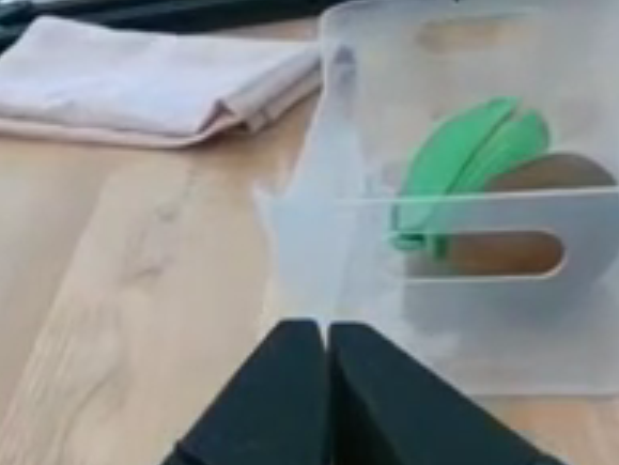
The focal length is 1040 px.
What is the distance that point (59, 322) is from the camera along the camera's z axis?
1.446ft

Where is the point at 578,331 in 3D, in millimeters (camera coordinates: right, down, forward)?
(86, 32, 342)

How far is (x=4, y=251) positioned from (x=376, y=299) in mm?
233

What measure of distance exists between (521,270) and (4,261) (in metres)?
0.264

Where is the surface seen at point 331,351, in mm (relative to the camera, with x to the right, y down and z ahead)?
(2, 11, 98)

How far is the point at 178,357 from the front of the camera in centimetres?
40.5

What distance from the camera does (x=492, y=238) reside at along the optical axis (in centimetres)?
33.7

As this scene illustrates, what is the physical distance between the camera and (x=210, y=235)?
1.591 feet

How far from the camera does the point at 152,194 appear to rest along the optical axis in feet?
1.739

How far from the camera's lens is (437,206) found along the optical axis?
1.037 feet

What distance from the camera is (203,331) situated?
418 millimetres

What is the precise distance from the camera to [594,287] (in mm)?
330

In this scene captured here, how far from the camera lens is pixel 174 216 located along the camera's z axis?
0.506 metres

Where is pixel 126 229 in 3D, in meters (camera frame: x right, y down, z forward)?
(-0.090, -0.002, 0.503)
